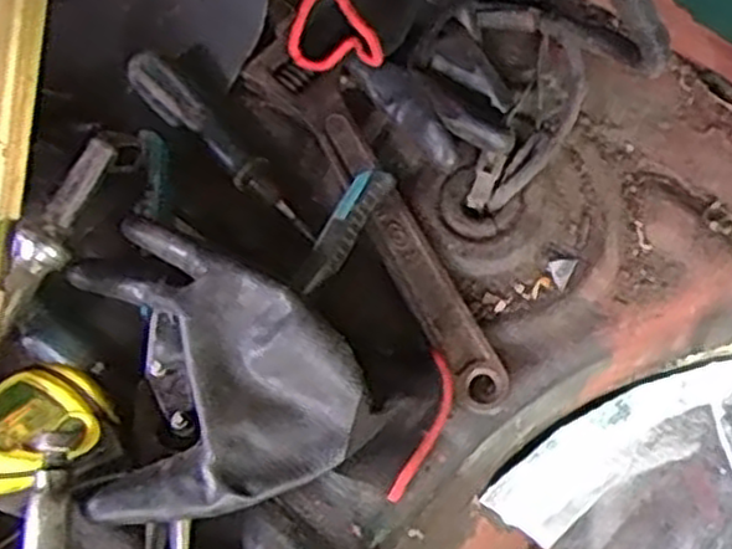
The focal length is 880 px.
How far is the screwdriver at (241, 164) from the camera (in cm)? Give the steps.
Opposite edges: (127, 65), (314, 235)
True size across the view ≈ 14.2 cm
Size in the image = sqrt((314 - 127)^2 + (235 - 65)^2) = 253 px
Distance = focal length * true size / size in the image = 880 * 14.2 / 253 = 49.4 cm
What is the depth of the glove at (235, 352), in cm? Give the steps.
Opposite edges: (67, 272), (374, 431)
True size across the view ≈ 17.0 cm
Size in the image = sqrt((374 - 67)^2 + (431 - 272)^2) = 346 px
Distance = focal length * true size / size in the image = 880 * 17.0 / 346 = 43.2 cm
